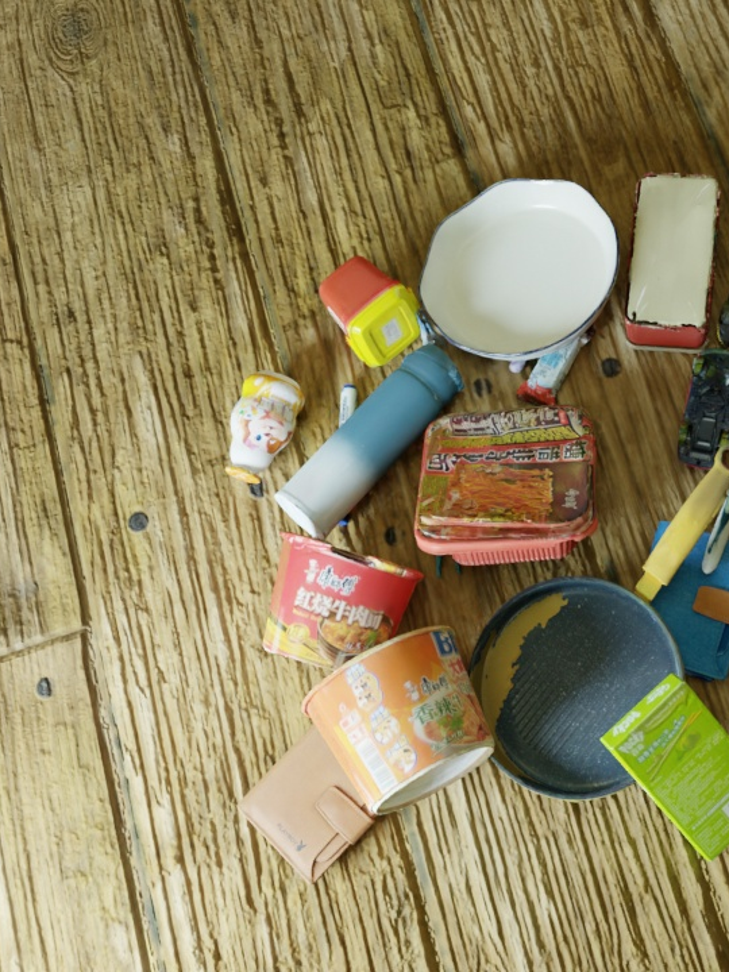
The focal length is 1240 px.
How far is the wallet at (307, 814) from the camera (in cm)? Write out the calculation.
Edges: (276, 762), (354, 843)
Real size across the line of sight ≈ 10.3 cm
Size in pixels = √((354 - 276)² + (843 - 762)²) = 112 px
Depth = focal length · real size / size in pixels = 1240 · 10.3 / 112 = 114.0 cm
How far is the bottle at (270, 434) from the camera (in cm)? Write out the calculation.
Edges: (280, 374), (240, 481)
Real size across the line of sight ≈ 11.4 cm
Size in pixels = √((280 - 240)² + (481 - 374)²) = 114 px
Depth = focal length · real size / size in pixels = 1240 · 11.4 / 114 = 124.0 cm
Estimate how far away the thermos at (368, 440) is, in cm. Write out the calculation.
Edges: (449, 357), (293, 522)
Real size across the line of sight ≈ 22.1 cm
Size in pixels = √((449 - 293)² + (522 - 357)²) = 227 px
Depth = focal length · real size / size in pixels = 1240 · 22.1 / 227 = 120.7 cm
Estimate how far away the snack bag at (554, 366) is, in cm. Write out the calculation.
Edges: (587, 328), (546, 405)
Real size across the line of sight ≈ 8.7 cm
Size in pixels = √((587 - 546)² + (405 - 328)²) = 87 px
Depth = focal length · real size / size in pixels = 1240 · 8.7 / 87 = 124.0 cm
